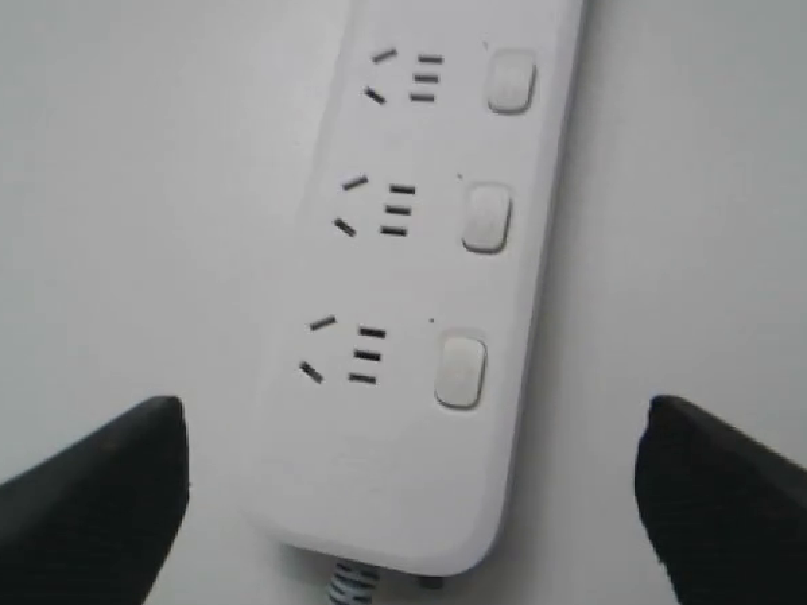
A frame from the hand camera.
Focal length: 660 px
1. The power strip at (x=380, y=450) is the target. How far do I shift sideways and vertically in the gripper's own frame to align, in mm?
left 9, down 23
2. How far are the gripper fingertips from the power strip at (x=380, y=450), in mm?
47
